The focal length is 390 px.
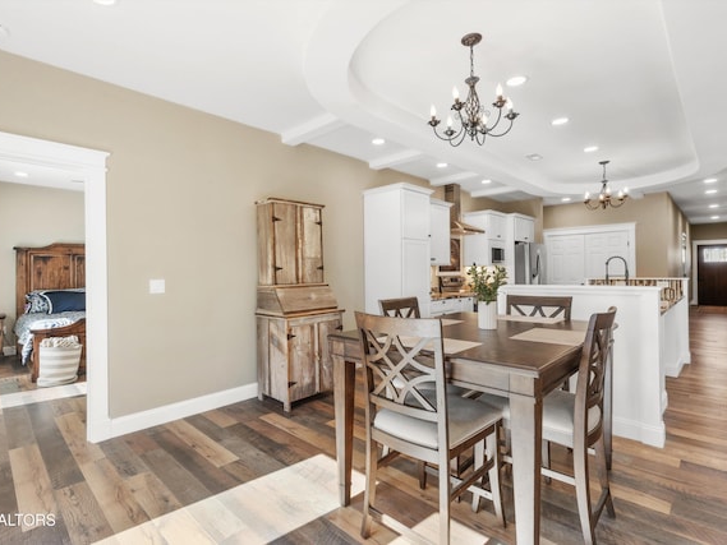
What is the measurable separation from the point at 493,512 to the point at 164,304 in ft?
9.35

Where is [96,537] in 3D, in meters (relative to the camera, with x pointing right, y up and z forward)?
(-1.28, -1.28, 1.81)

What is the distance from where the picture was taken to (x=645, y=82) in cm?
319

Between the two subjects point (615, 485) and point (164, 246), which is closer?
point (615, 485)

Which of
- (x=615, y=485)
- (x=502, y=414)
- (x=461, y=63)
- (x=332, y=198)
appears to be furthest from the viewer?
(x=332, y=198)

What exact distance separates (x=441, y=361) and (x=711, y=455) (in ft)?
7.84

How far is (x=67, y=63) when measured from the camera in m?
2.66

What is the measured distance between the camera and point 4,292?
5.60 m

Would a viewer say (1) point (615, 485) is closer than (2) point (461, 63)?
Yes

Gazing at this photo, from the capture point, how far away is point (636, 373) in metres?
2.91

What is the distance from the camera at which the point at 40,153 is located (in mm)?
2615

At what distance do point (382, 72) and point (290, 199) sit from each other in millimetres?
1689

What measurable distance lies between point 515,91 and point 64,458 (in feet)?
14.5

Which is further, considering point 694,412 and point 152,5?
point 694,412

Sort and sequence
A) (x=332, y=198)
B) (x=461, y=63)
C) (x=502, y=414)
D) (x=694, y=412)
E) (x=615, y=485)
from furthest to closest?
(x=332, y=198)
(x=694, y=412)
(x=461, y=63)
(x=615, y=485)
(x=502, y=414)

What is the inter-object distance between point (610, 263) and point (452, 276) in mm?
3618

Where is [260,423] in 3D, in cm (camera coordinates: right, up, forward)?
(-87, -126, 320)

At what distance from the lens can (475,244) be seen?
6.89 metres

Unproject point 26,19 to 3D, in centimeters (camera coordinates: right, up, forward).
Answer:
(-199, 150, 221)

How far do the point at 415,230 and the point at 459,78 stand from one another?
2.15 meters

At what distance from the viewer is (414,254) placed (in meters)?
4.94

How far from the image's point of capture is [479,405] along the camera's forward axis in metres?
1.90

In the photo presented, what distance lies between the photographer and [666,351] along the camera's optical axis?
13.9 feet
